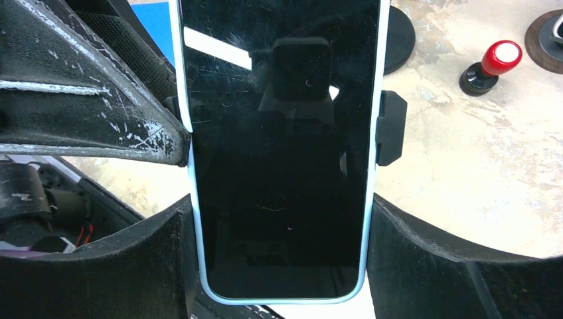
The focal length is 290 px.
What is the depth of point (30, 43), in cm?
9.4
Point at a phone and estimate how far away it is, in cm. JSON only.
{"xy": [278, 59], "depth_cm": 10.2}
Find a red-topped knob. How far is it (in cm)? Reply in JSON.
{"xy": [503, 54], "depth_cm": 32.0}
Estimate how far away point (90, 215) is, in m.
0.419
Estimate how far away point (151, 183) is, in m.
0.433
